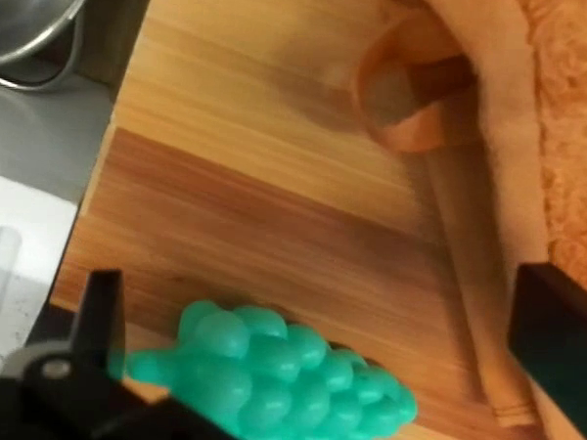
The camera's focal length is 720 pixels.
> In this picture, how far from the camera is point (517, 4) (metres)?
0.146 m
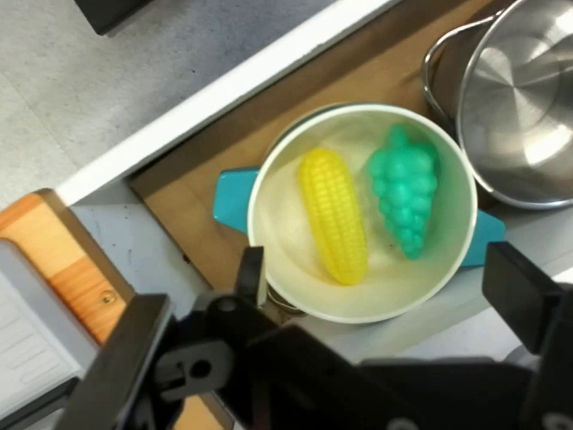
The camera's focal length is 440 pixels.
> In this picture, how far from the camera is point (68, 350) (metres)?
0.215 m
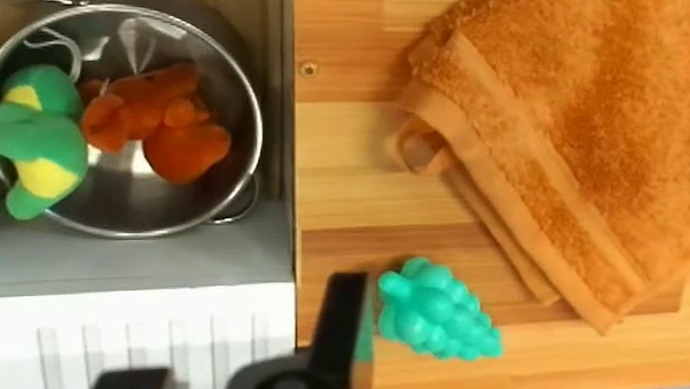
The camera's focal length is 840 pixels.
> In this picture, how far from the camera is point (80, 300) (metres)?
0.389 m
